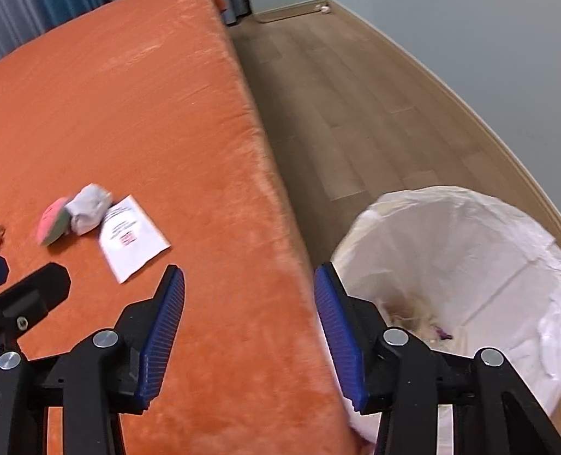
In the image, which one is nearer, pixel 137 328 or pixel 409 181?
pixel 137 328

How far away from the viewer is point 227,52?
0.67m

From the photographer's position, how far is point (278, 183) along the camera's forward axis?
0.43 metres

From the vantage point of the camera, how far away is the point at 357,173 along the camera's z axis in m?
1.04

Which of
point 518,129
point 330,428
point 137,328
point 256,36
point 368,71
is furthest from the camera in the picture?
point 256,36

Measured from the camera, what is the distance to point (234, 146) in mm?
449

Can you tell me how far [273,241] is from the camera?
35.9 centimetres

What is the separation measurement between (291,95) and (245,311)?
3.861 feet

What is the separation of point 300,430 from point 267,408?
1.32 inches

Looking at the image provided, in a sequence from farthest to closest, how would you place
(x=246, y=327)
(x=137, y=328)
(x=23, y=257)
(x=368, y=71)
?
(x=368, y=71)
(x=23, y=257)
(x=246, y=327)
(x=137, y=328)

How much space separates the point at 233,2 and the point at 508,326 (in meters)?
2.13

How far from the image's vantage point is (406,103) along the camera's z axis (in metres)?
1.20

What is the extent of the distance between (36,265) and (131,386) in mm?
426

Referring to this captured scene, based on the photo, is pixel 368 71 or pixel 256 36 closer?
pixel 368 71

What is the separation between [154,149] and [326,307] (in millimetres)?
430

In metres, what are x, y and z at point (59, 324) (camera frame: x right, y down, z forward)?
(-0.248, 0.120, 0.319)

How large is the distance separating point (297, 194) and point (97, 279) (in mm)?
733

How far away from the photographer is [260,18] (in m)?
1.81

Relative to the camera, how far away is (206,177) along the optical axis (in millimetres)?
417

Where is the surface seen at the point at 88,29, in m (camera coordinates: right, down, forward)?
(-0.717, -0.740, 0.968)

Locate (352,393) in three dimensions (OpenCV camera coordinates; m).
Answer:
(0.018, 0.041, 0.076)

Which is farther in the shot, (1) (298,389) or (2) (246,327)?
(2) (246,327)

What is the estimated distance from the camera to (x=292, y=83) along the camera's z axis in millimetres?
1367
